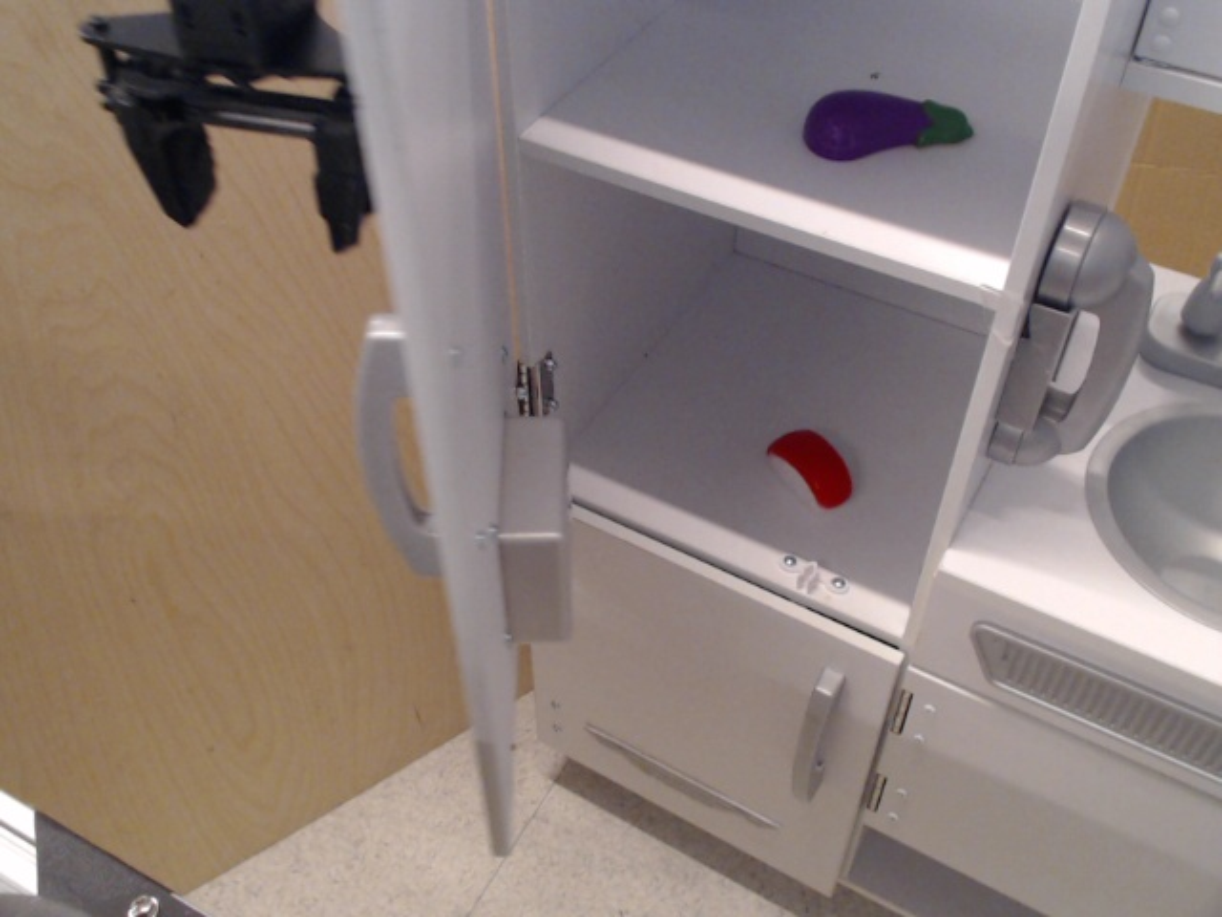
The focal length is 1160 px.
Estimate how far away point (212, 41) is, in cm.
35.0
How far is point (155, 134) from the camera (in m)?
0.38
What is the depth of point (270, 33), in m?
0.35
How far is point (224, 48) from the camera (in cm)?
35.1
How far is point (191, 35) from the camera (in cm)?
35.0
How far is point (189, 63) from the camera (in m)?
0.36
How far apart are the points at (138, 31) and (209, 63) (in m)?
0.03
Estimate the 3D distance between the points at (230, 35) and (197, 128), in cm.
6.2
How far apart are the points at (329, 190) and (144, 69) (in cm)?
6.8
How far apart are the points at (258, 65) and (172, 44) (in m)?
0.03
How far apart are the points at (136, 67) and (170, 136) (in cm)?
2.3
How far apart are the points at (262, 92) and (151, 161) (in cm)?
4.5
